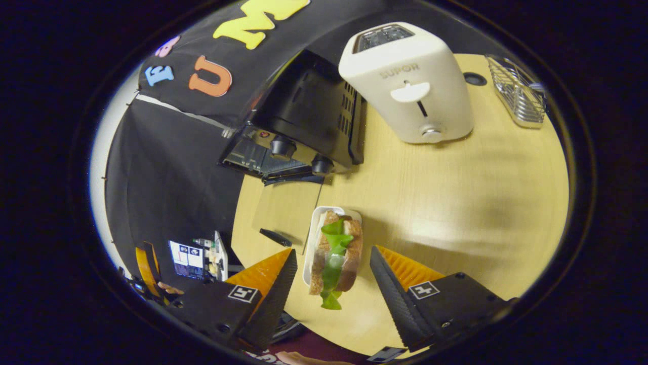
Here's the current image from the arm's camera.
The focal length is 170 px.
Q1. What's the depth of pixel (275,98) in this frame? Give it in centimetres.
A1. 15.7 centimetres

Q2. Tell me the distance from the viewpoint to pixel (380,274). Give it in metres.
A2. 0.102 metres

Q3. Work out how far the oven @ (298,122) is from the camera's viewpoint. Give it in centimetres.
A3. 18.0 centimetres

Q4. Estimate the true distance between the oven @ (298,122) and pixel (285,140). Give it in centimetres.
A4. 3.0 centimetres

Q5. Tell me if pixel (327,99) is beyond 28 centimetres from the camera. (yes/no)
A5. no

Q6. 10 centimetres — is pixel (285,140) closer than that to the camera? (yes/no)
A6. no

